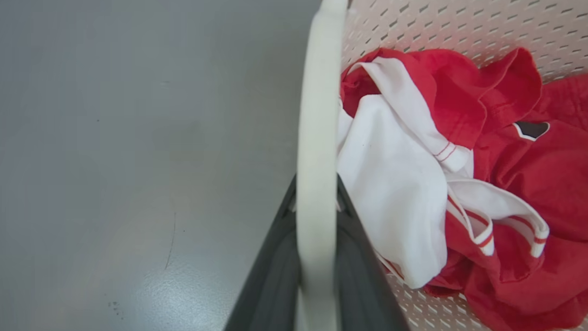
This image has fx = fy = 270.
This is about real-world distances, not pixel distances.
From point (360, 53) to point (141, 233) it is 210 mm.
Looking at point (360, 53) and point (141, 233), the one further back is point (141, 233).
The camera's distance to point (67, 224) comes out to 207 mm.
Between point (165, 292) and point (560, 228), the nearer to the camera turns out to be point (560, 228).
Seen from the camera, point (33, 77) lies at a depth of 199 mm.
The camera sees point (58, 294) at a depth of 211 mm.
